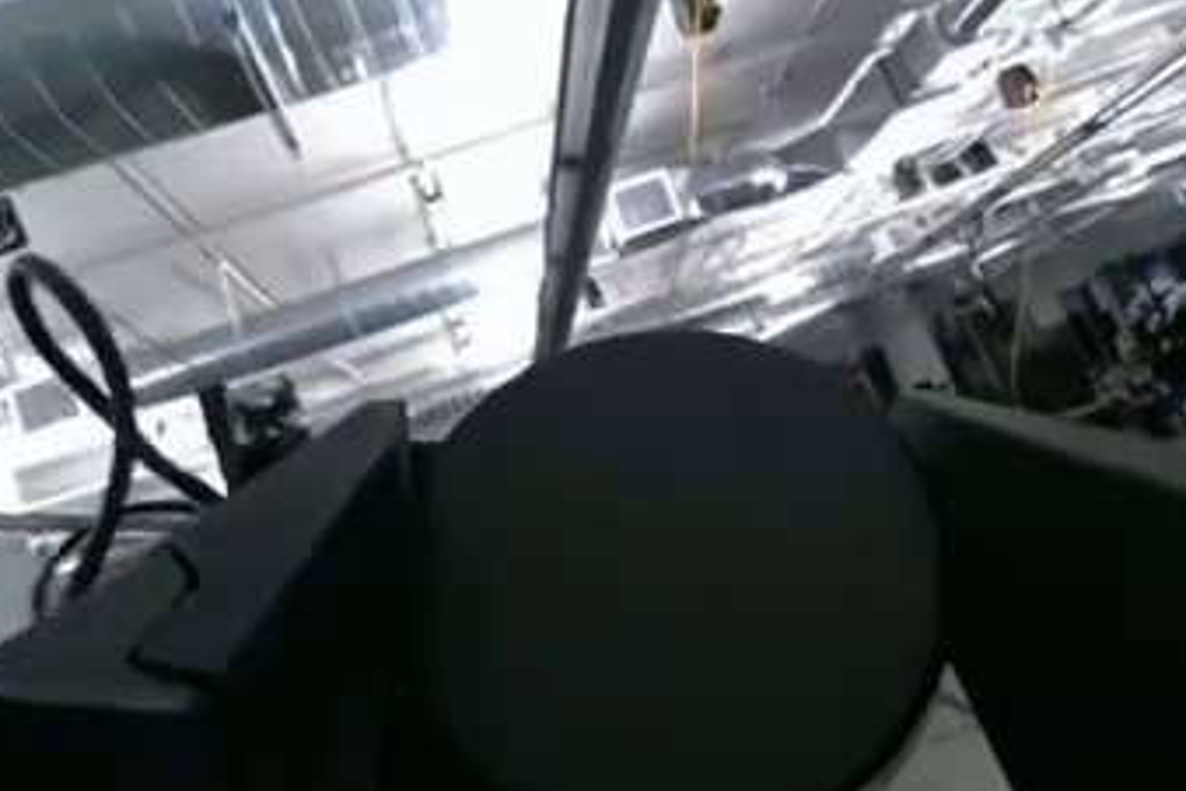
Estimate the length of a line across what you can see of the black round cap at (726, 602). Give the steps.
Actual span ≈ 4.1 cm
Edge pixels: (418, 602), (935, 602)
Span in pixels = 935 − 418 = 517 px
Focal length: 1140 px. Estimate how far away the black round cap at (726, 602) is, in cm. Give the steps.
Depth = focal length × actual span ÷ span in pixels = 1140 × 4.1 ÷ 517 = 9.0 cm
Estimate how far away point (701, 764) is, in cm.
8.4
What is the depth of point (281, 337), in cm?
556.1
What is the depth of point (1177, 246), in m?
5.967
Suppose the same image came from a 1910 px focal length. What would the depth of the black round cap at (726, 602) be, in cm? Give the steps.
Depth = focal length × actual span ÷ span in pixels = 1910 × 4.1 ÷ 517 = 15.1 cm
